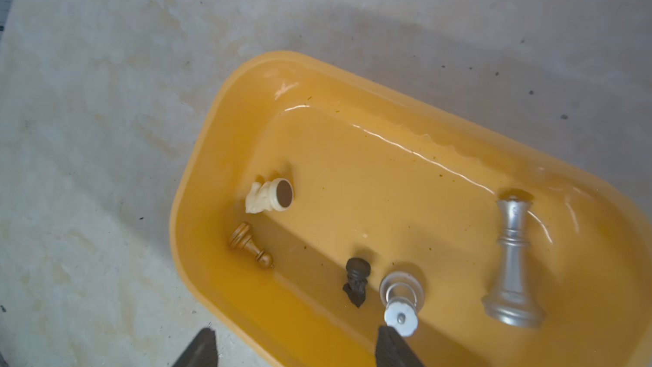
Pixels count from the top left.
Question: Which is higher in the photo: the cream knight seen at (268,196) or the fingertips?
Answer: the cream knight seen at (268,196)

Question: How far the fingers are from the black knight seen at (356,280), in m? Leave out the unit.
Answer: 0.125

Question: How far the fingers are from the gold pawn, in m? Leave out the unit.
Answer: 0.152

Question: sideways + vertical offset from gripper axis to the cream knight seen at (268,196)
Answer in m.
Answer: left: 0.024 / down: 0.036

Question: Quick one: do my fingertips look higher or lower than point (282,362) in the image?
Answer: higher

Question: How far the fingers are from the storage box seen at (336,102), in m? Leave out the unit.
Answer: 0.166

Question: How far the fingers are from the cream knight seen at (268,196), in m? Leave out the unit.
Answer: 0.137

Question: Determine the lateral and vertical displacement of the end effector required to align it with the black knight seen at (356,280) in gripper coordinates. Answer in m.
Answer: right: 0.041 / down: 0.076

